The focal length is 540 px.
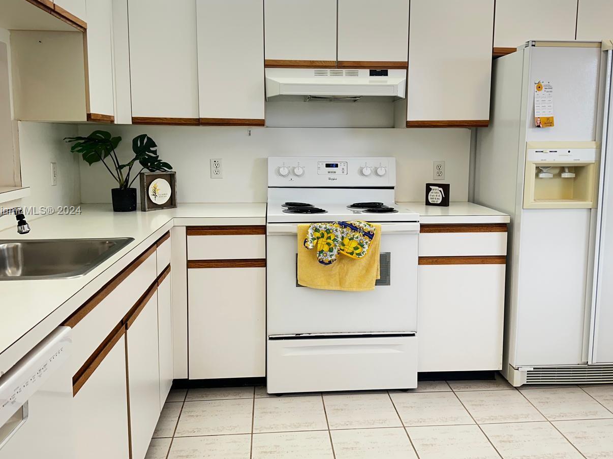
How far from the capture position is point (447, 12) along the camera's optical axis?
9.26 ft

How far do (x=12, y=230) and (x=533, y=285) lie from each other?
7.89ft

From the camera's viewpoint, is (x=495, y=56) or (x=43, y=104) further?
(x=495, y=56)

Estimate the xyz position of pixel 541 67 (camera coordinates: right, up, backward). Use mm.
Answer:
(1114, 769, -2494)

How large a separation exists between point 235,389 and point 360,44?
6.31 ft

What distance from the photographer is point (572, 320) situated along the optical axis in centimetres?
270

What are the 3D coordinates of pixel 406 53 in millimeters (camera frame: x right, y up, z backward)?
(537, 947, -2844)

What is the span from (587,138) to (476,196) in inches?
31.9

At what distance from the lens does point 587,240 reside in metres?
2.64

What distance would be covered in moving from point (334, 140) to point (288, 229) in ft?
2.83

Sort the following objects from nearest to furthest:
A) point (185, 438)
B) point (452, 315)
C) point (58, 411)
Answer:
point (58, 411) → point (185, 438) → point (452, 315)

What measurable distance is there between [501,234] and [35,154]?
2.31m

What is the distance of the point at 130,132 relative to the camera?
316cm

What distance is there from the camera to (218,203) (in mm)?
3205

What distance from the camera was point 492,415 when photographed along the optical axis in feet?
8.25

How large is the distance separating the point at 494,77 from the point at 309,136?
1.10 meters

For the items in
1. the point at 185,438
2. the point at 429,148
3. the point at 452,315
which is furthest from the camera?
the point at 429,148

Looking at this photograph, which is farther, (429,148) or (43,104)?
(429,148)

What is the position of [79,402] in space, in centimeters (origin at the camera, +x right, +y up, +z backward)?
(-55, -42, -134)

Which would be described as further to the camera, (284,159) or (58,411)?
(284,159)

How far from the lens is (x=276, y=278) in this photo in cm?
264

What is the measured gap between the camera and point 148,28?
2.78 metres

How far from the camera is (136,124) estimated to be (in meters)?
2.93
